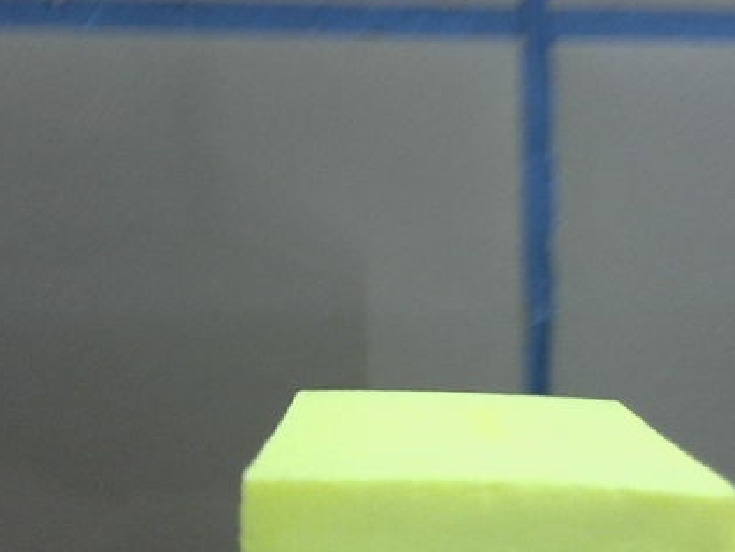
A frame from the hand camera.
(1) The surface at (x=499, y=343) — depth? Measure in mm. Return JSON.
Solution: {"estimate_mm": 234}
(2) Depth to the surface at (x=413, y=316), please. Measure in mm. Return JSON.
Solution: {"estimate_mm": 232}
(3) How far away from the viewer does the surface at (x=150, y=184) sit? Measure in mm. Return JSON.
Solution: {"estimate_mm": 229}
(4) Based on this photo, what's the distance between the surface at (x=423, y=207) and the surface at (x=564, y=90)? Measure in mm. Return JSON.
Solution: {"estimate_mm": 55}
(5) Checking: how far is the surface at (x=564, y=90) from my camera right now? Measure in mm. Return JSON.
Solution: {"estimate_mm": 239}
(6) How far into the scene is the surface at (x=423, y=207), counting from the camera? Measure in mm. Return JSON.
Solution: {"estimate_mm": 234}
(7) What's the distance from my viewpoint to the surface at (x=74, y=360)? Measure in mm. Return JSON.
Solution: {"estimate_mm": 225}
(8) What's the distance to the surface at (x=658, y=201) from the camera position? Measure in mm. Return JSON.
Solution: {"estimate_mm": 239}
